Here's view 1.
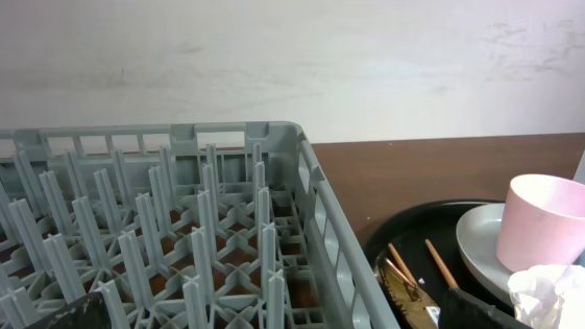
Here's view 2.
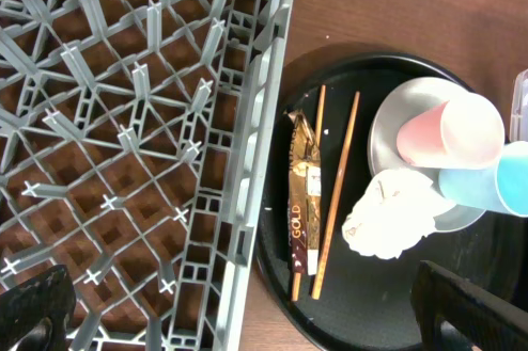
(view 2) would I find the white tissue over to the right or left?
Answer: right
